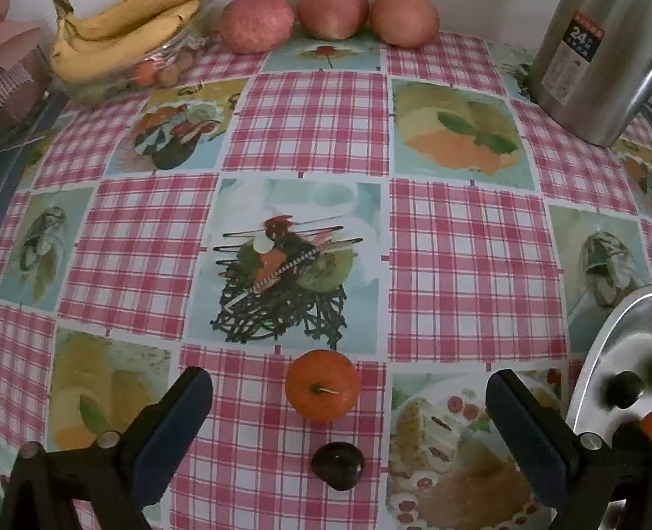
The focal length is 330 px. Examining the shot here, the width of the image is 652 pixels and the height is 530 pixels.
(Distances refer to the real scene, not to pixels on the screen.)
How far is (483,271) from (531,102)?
221 millimetres

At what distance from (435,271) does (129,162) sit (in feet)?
0.882

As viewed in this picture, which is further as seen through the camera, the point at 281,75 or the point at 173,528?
the point at 281,75

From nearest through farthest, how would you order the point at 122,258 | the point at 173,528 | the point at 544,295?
the point at 173,528 → the point at 544,295 → the point at 122,258

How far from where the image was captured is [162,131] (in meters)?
0.259

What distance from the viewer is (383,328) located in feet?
0.616

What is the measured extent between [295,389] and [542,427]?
0.114 metres

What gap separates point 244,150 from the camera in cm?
24.3

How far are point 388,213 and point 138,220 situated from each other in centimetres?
18.8

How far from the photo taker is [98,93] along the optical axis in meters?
0.281

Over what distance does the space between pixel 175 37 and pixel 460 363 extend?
0.375 m

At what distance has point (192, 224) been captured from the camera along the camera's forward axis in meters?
0.221

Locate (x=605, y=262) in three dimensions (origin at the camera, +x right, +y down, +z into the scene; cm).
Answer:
(22.2, -0.4, 19.4)

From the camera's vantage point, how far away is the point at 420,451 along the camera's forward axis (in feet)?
0.522

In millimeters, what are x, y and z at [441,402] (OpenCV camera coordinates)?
(65, 79, 169)

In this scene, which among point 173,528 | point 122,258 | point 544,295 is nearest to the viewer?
point 173,528

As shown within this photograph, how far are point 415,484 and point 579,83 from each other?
1.159 ft

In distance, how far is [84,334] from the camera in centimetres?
19.2

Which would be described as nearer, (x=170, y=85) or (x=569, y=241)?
(x=569, y=241)

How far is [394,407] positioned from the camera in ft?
0.558

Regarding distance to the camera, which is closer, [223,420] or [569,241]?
[223,420]

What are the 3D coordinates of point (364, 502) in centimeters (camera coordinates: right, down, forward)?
(1.9, 13.3, 14.9)

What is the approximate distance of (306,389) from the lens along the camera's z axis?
0.150m
